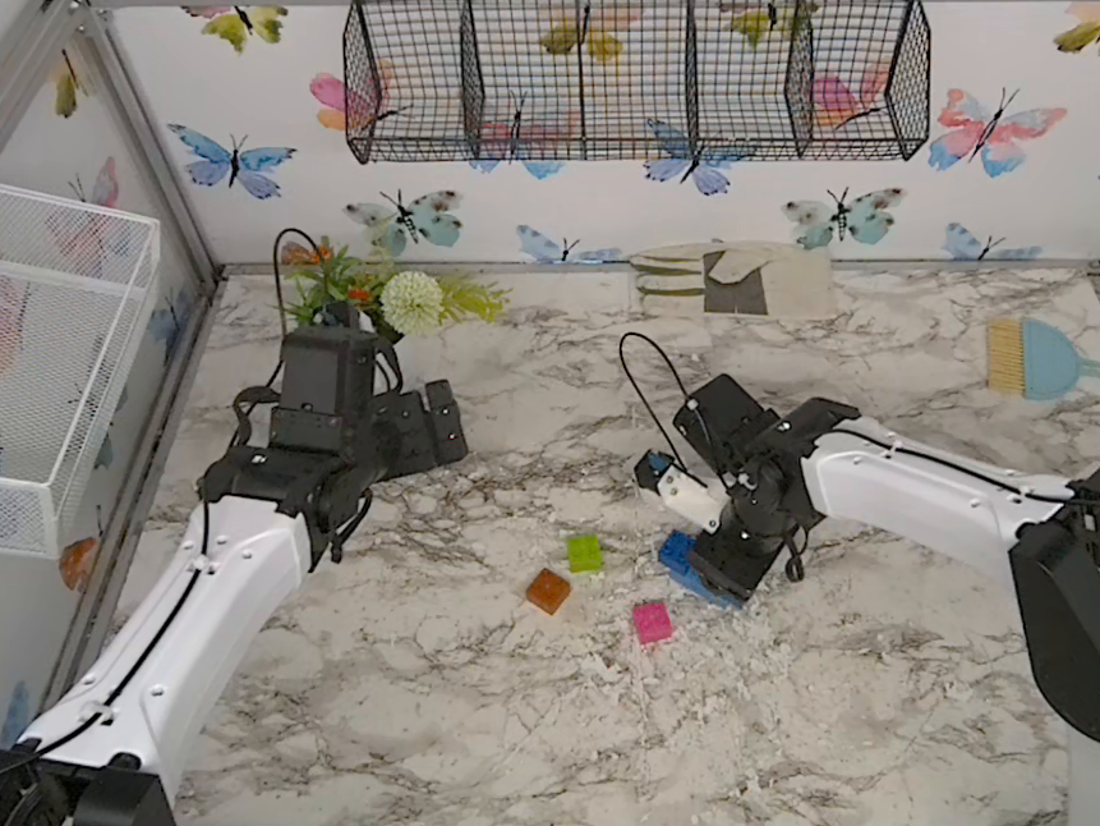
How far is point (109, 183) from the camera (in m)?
1.071
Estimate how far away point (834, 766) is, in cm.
85.0
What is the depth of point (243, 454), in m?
0.609
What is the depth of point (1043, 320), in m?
1.186
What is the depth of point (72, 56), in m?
0.988
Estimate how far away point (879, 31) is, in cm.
97.4
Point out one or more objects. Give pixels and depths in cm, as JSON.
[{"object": "orange lego brick", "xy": [550, 592], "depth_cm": 94.3}, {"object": "potted flower plant", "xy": [394, 301], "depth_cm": 97.6}, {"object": "blue dustpan brush", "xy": [1026, 358], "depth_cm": 114.0}]
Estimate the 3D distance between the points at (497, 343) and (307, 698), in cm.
45.2
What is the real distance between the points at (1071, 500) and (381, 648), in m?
0.641
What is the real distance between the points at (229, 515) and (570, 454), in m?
0.527
